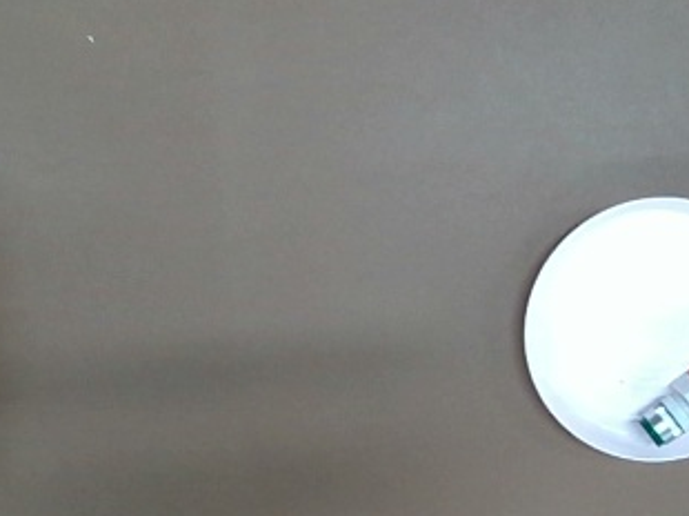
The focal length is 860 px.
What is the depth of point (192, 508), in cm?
64.8
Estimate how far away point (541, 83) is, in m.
0.587
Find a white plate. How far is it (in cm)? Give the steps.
Location: (663, 285)
Endpoints: (658, 199), (658, 461)
Span in the image = 461 - 199 = 262 px
Physical span: about 18.3 cm
Depth = focal length * physical span / span in the image = 860 * 18.3 / 262 = 60.1 cm
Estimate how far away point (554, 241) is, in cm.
60.4
